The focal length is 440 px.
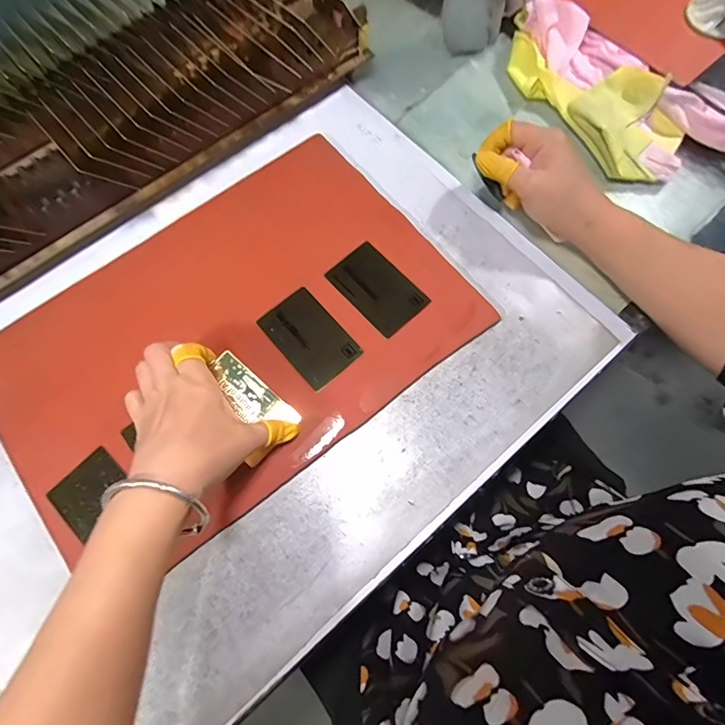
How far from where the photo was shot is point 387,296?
388mm

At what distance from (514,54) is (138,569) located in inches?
22.61

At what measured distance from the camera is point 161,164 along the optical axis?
386mm

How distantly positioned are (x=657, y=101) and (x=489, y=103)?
0.532 feet

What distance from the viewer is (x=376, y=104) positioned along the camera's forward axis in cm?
47.8

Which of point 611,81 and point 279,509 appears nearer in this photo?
point 279,509

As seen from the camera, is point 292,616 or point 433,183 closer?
point 292,616

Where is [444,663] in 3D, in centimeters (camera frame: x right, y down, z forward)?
(4.1, 15.3, 22.4)

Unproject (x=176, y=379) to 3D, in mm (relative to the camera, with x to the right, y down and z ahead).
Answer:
(-128, 12, 305)

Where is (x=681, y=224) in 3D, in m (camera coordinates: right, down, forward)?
(0.314, -0.136, 0.435)

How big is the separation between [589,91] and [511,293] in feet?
0.81

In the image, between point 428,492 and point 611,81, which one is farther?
point 611,81

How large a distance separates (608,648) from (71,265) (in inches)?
19.32

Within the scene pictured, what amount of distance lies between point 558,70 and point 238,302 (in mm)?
417

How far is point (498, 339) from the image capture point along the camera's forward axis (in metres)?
0.38

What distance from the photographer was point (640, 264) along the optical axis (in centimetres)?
36.4

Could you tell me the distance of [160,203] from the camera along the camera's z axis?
0.44 meters

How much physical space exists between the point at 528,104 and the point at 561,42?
0.243 feet

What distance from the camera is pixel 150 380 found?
313 millimetres

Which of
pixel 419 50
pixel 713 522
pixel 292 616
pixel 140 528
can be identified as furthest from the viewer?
pixel 419 50

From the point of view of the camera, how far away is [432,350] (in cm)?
37.5

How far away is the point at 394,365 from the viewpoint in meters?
0.37

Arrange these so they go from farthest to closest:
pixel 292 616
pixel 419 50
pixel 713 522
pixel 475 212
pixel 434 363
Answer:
pixel 419 50, pixel 475 212, pixel 434 363, pixel 292 616, pixel 713 522
